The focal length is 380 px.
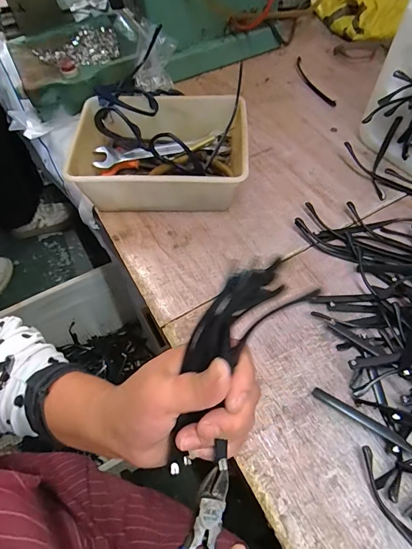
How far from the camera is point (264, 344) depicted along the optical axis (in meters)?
0.369

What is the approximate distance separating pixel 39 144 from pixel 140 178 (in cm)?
25.9

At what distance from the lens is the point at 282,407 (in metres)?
0.339

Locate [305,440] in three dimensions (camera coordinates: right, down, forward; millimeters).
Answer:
(85, 143, 324)

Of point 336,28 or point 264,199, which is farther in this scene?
point 336,28

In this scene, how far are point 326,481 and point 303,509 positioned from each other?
28 millimetres

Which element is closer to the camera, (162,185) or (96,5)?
(162,185)

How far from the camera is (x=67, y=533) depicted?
33.7 cm

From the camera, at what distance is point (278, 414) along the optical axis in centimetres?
33.6

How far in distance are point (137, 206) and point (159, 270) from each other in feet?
0.300

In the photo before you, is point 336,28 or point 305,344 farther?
point 336,28

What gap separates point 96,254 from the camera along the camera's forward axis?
4.806 feet

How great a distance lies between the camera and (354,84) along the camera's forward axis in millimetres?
583

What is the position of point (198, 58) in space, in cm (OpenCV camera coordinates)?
(-1.2, -34.9, 60.8)

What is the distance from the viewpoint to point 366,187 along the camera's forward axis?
0.472 metres

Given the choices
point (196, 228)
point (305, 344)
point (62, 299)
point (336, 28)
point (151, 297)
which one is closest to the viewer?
point (305, 344)

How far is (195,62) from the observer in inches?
24.11

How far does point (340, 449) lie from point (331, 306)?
0.436 ft

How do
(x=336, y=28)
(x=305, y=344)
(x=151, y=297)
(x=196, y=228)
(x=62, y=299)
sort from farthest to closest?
(x=62, y=299), (x=336, y=28), (x=196, y=228), (x=151, y=297), (x=305, y=344)

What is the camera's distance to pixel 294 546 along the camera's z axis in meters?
0.286

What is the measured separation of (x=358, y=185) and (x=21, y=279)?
120.6 centimetres

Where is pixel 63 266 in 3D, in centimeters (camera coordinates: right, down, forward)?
(-50.4, -2.9, 133.4)

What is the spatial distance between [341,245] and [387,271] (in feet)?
0.182
